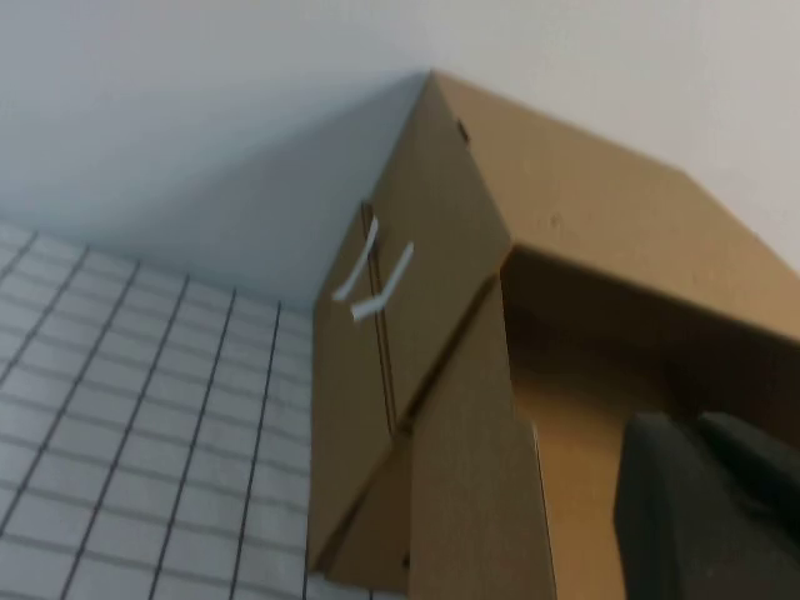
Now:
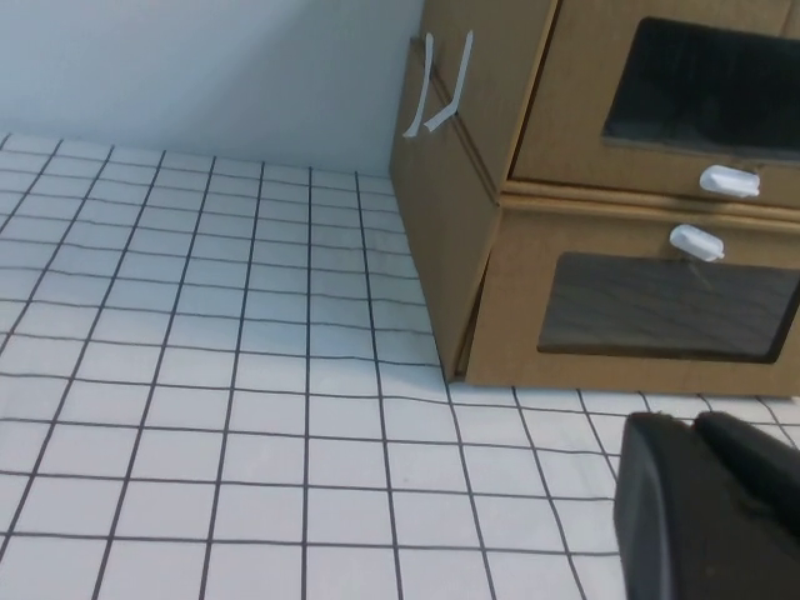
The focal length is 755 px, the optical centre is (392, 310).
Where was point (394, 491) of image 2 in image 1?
out of view
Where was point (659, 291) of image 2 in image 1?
hidden
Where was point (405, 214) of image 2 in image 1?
[315, 367]
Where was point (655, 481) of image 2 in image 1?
on the gripper
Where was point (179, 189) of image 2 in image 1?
[91, 296]
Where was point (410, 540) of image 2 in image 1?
out of view
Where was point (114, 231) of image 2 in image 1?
[8, 337]
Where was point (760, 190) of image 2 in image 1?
hidden
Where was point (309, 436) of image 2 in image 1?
out of view
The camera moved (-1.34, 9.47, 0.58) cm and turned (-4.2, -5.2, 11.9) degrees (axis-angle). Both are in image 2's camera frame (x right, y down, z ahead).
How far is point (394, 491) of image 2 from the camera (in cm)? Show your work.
Same point in image 1: out of view, so can't triangulate
Estimated depth ≈ 42.9 cm
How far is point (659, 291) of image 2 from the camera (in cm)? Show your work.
Same point in image 1: hidden, so can't triangulate
Estimated depth ≈ 49.4 cm
